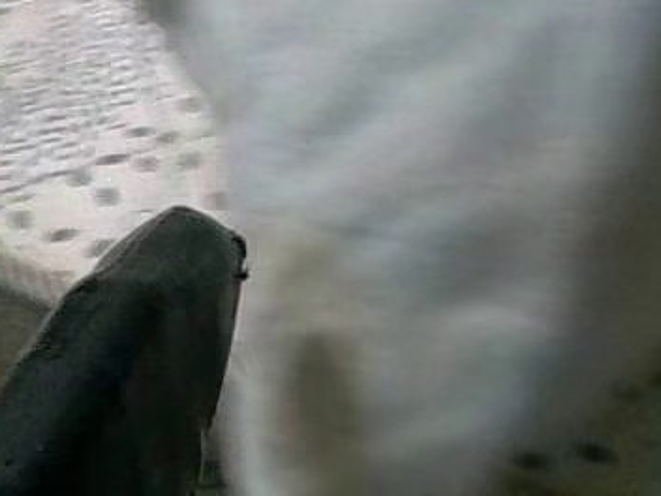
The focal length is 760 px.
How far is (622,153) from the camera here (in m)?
0.10

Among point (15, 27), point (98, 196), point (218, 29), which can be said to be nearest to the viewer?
point (218, 29)

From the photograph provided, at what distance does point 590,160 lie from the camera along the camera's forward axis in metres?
0.10

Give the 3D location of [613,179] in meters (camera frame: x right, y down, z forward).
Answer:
(0.037, -0.009, 0.097)

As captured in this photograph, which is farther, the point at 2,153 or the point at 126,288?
the point at 2,153

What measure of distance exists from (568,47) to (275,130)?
0.05 m

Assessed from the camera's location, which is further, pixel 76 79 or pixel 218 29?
pixel 76 79

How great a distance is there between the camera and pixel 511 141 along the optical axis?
0.321 ft

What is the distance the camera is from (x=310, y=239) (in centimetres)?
11.7

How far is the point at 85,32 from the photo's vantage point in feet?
1.07

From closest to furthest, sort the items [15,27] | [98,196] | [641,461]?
[641,461] → [98,196] → [15,27]

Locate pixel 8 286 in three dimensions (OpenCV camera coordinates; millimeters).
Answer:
(-103, 12, 265)

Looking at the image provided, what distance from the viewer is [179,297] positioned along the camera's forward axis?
8.0cm

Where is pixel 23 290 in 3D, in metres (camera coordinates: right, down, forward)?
(-0.098, 0.013, 0.262)

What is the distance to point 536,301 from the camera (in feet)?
0.34

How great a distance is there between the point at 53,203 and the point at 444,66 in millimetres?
209

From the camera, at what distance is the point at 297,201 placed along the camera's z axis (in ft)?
0.38

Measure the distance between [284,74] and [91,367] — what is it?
0.06 m

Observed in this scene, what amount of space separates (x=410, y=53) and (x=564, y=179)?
28mm

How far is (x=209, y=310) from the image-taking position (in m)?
0.09

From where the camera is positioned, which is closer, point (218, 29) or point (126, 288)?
point (126, 288)
